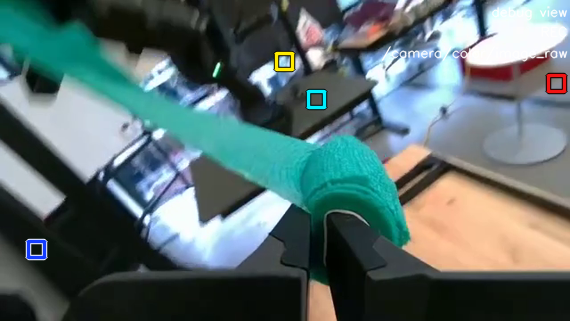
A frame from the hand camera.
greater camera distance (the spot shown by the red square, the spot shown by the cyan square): The spot shown by the red square
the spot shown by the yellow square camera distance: 300 cm
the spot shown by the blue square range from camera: 216 cm
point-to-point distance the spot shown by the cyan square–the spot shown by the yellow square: 205 cm
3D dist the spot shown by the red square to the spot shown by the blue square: 396 cm
